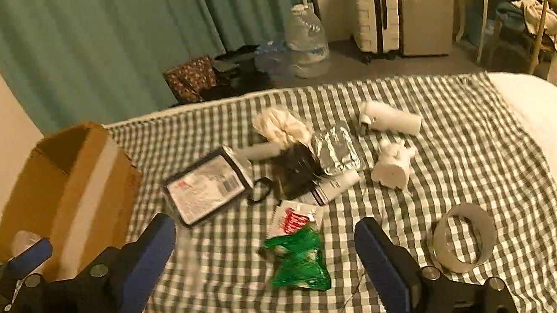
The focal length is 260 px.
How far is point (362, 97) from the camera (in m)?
0.411
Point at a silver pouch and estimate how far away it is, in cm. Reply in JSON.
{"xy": [335, 149], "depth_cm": 36.1}
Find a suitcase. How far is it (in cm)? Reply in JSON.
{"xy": [375, 12], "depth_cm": 125.4}
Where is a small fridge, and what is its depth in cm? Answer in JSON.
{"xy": [427, 4], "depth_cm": 113.3}
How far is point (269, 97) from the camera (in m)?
0.472
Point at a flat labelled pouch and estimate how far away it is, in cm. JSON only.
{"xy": [206, 191], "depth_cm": 34.7}
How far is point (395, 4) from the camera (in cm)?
119.3
